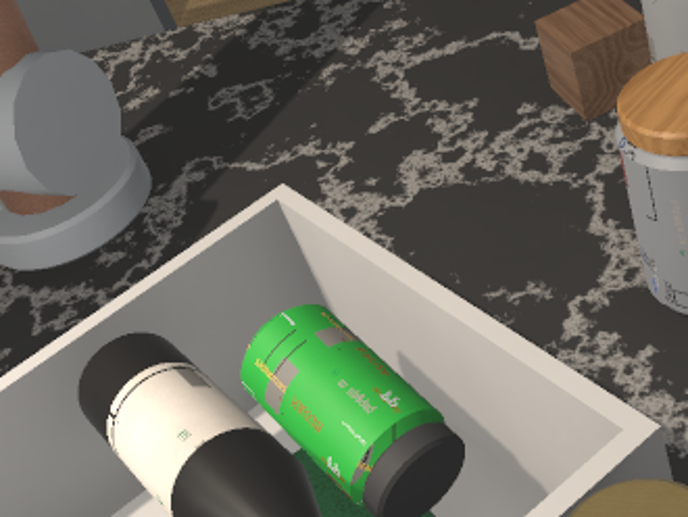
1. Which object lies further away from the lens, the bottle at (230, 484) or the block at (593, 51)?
The block.
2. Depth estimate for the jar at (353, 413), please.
542 millimetres.
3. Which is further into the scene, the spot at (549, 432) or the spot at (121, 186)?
The spot at (121, 186).
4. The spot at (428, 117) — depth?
898 millimetres.
